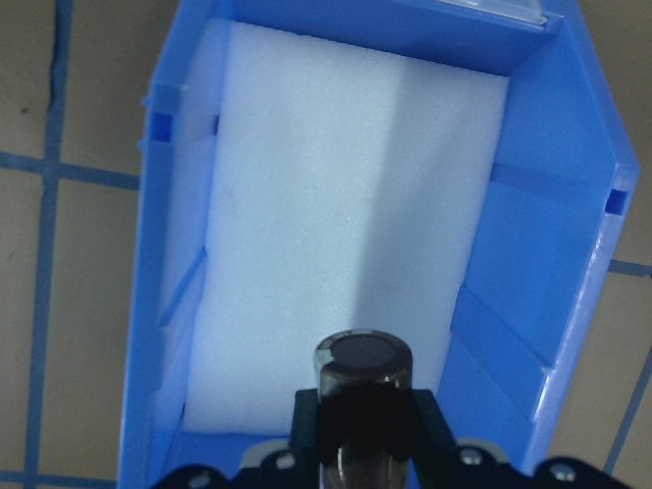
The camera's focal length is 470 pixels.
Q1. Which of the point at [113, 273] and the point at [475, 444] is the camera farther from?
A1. Between the point at [113, 273] and the point at [475, 444], the one lying at greater depth is the point at [113, 273].

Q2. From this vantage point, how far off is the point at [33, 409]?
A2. From where the picture was taken, the point at [33, 409] is about 13.8 inches away.

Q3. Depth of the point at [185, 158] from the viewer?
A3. The camera sees the point at [185, 158] at a depth of 9.2 inches.

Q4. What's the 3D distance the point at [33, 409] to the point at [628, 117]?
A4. The vector from the point at [33, 409] to the point at [628, 117] has a length of 19.5 inches.

